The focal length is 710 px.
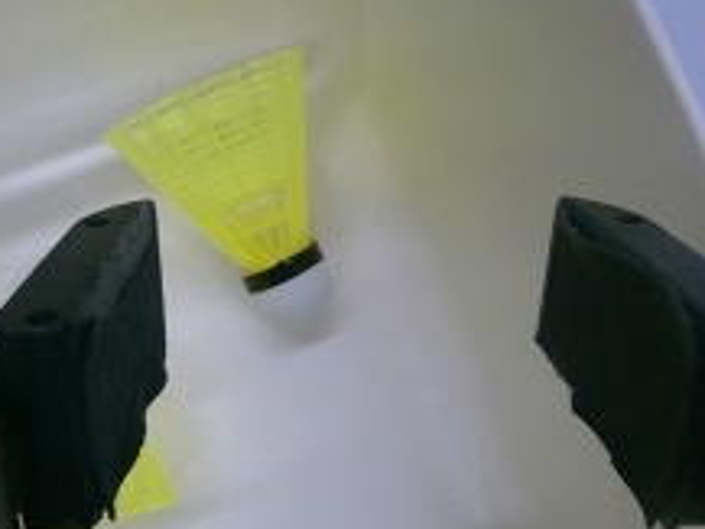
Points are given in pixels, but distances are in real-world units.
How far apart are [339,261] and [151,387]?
0.485ft

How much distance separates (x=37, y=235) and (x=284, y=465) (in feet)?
0.37

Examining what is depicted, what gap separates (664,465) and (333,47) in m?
0.19

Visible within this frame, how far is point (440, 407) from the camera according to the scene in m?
0.24

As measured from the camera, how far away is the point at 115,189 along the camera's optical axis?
0.24m

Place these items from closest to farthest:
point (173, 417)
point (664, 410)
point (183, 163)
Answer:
point (664, 410), point (183, 163), point (173, 417)

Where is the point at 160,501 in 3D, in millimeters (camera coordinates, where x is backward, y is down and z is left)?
(-216, 74, 60)

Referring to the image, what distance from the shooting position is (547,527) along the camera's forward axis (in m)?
0.24

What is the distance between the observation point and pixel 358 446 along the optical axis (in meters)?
0.23

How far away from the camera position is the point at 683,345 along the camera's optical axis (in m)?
0.08

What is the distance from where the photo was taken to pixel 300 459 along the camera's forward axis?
0.23 meters

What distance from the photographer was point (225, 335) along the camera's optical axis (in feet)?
0.77

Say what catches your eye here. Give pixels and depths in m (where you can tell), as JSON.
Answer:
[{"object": "bin", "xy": [592, 102]}, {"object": "yellow shuttlecock", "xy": [242, 183], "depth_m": 0.212}]

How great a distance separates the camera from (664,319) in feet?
0.28

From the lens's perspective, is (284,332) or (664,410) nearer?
(664,410)

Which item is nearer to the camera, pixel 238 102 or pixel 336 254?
pixel 238 102

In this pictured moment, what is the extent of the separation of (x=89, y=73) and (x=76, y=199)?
42 millimetres

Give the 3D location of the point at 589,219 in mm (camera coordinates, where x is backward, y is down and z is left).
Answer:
(-103, -6, -33)
